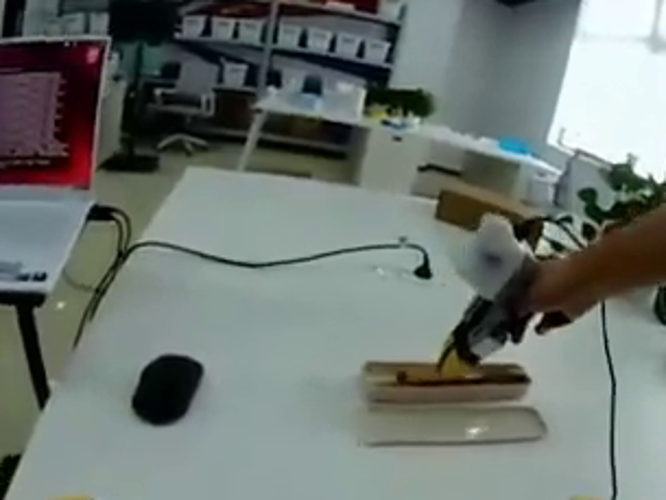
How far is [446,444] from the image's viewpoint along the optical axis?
468 millimetres

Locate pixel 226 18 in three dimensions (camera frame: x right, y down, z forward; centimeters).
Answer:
(-137.4, -300.1, 532.4)

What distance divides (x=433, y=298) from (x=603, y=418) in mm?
362

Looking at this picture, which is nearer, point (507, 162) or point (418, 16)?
point (507, 162)

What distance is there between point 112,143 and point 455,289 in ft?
13.78

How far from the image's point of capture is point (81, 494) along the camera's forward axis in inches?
12.53

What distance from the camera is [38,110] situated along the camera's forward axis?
55.5 centimetres

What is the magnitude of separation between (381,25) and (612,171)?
5.25 m

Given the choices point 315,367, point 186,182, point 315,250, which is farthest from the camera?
point 186,182

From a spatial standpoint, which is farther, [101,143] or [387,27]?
[387,27]

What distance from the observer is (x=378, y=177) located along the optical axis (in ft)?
11.00

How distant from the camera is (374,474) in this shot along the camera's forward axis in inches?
16.25

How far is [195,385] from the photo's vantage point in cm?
46.9

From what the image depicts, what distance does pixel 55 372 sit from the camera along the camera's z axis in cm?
147.2

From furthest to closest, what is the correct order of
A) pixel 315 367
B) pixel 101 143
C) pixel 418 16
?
pixel 418 16, pixel 101 143, pixel 315 367

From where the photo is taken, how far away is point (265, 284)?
0.73 metres

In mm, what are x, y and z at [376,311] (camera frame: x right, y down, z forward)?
(68, 95, 718)

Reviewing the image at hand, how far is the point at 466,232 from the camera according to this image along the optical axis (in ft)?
3.95

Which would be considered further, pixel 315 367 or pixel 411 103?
pixel 411 103

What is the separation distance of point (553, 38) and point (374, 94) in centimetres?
248.7

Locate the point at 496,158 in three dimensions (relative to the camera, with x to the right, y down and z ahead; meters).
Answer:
(1.362, -0.790, 3.665)

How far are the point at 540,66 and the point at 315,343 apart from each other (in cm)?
526.8

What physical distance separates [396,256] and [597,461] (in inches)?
22.72
